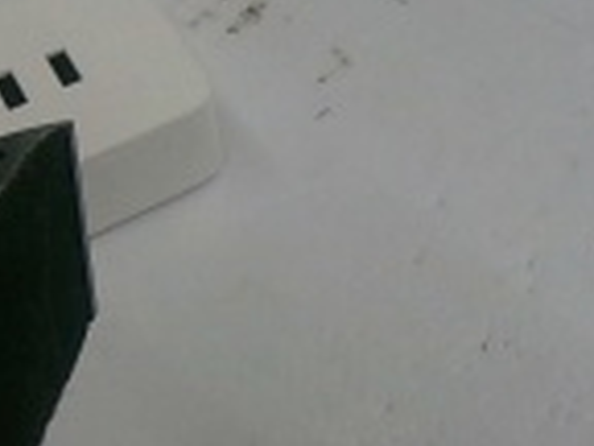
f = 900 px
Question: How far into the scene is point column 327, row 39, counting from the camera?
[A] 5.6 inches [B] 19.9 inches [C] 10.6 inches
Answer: C

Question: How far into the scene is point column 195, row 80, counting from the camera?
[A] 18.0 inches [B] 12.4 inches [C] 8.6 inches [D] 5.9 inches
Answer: C

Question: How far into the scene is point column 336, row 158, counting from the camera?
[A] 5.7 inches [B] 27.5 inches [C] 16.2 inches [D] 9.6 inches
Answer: D

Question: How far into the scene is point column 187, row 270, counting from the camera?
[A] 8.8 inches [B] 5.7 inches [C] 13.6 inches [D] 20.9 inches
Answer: A

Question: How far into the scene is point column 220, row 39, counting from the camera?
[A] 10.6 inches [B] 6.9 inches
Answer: A

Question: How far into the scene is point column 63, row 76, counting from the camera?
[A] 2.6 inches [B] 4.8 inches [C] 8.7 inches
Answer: C

